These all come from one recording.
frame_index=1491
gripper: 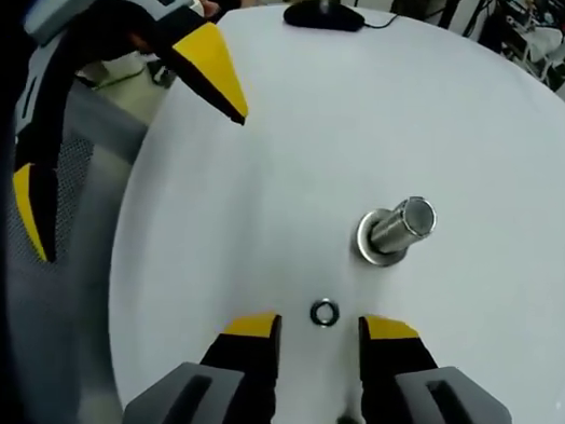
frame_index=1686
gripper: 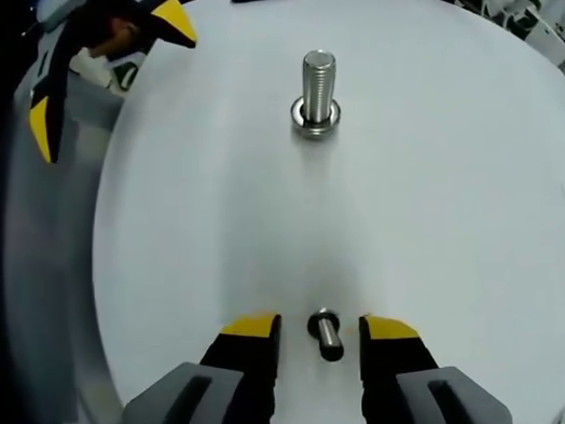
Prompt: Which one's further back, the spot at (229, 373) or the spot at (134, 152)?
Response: The spot at (134, 152) lies farther out.

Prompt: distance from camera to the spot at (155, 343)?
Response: About 14.3 cm.

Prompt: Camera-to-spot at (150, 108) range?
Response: 20.1 cm or so.

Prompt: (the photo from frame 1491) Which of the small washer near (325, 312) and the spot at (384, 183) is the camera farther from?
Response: The farther one is the spot at (384, 183).

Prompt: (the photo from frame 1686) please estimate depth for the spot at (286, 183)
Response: That's 16.1 cm.

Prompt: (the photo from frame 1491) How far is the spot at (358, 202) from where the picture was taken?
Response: 15.5 cm or so.

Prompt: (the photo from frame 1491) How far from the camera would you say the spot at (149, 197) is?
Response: Somewhere near 18.0 cm.

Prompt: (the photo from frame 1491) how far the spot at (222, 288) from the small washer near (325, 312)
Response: Straight line: 7.1 cm.

